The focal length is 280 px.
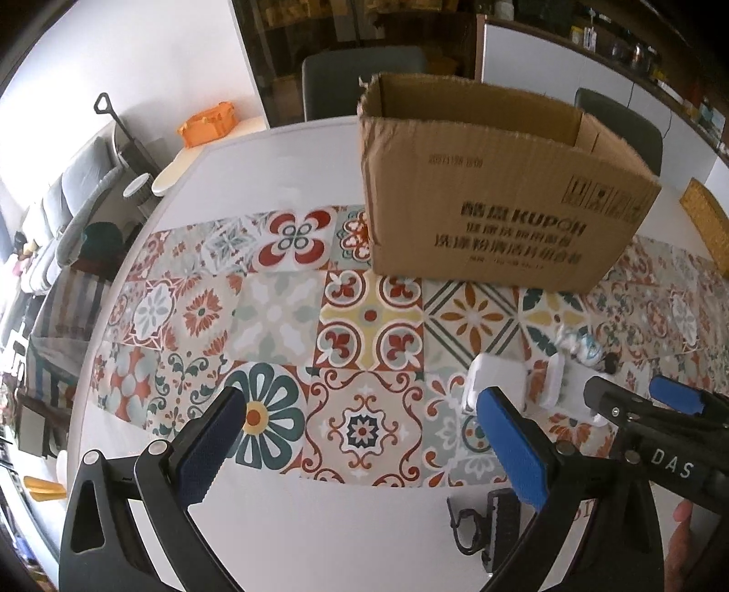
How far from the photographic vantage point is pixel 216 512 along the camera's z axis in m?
0.168

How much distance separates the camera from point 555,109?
0.590 ft

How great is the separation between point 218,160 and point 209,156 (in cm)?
5.5

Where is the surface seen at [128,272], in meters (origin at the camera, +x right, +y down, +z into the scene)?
(-0.367, -0.058, 0.324)

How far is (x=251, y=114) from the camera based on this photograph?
3.811 ft

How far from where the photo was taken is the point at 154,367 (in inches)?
9.48

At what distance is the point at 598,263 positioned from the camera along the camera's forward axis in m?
0.181

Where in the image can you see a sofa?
[68, 195]

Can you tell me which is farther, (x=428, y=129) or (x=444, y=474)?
(x=444, y=474)

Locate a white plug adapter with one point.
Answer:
(496, 380)

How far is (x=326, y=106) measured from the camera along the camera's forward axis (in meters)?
0.658

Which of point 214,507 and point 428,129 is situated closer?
point 428,129

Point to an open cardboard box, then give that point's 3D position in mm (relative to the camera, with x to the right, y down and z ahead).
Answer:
(496, 213), at (92, -66, 168)

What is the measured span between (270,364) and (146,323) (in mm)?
194

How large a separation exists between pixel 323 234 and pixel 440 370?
189mm

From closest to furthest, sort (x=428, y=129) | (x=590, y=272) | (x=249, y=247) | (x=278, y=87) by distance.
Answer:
(x=428, y=129) → (x=590, y=272) → (x=249, y=247) → (x=278, y=87)

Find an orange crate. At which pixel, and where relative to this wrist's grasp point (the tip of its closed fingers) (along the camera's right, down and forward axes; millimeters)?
[207,125], offset (-760, -949, 876)

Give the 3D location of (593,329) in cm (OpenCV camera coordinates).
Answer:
(23.4, 1.9, 21.0)

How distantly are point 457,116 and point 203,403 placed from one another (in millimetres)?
373

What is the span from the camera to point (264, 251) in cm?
29.9

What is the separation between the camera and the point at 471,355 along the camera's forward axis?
0.712ft
